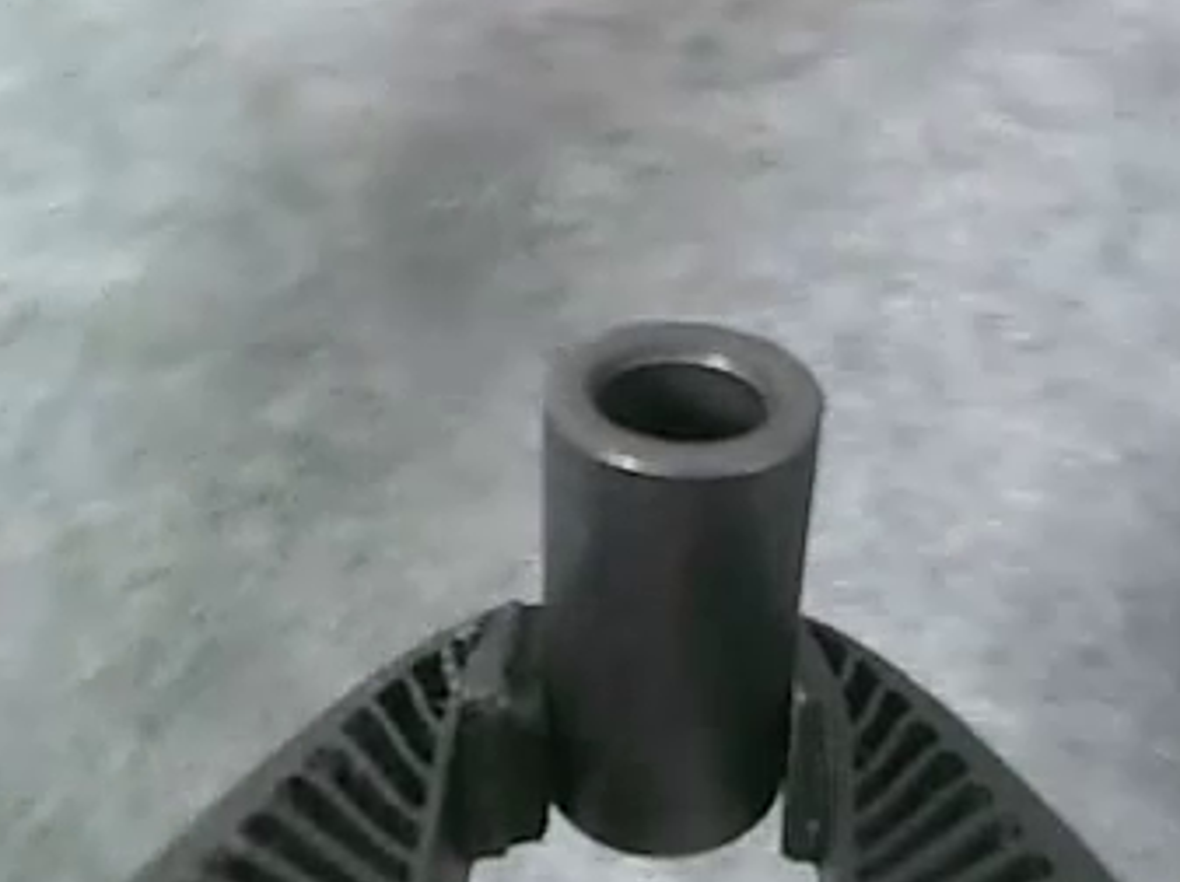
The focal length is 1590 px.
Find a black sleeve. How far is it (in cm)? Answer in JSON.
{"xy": [677, 575], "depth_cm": 11.1}
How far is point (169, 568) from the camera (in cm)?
25.3
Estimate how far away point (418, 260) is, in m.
0.267
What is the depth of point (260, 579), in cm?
24.9
